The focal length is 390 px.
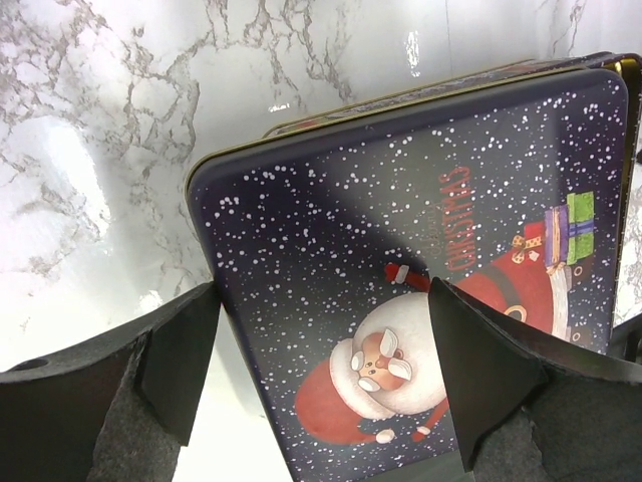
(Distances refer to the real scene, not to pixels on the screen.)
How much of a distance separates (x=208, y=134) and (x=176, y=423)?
0.114 meters

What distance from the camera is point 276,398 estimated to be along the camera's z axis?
0.160 metres

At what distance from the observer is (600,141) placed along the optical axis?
0.148 meters

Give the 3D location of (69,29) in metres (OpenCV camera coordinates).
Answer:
(-0.092, -0.076, 0.139)

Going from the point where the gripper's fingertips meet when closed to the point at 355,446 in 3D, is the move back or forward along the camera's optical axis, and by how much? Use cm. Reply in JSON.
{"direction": "forward", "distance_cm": 3.0}

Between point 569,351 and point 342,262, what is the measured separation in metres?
0.076

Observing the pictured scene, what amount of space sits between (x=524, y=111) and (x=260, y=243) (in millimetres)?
103

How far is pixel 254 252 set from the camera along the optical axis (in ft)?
0.437

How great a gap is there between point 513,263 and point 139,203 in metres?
0.157

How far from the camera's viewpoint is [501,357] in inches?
3.47

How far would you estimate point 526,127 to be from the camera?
139mm

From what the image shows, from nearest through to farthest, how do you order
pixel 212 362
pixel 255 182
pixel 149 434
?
1. pixel 149 434
2. pixel 255 182
3. pixel 212 362

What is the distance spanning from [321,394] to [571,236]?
0.401 feet

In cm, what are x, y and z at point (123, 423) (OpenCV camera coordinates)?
(-4.2, 3.7, 8.0)

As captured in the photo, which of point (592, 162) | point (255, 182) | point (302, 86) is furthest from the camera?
point (302, 86)

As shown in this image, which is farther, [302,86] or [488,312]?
[302,86]

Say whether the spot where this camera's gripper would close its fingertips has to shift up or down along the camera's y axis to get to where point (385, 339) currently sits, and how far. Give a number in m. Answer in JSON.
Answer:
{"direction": "down", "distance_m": 0.020}

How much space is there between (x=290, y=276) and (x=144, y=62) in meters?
0.100

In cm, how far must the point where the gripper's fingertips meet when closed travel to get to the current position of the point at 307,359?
2.9

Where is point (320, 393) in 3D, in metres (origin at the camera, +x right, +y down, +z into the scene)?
(-0.003, 0.062, 0.163)

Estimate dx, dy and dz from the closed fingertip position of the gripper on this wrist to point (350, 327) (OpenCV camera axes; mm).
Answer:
(11, 14, 4)

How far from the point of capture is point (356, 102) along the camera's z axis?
7.34 inches

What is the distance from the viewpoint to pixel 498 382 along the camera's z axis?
3.52 inches

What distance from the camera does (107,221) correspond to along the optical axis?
0.164 meters

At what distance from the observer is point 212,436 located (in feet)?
0.721

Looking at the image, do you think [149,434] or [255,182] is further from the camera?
[255,182]
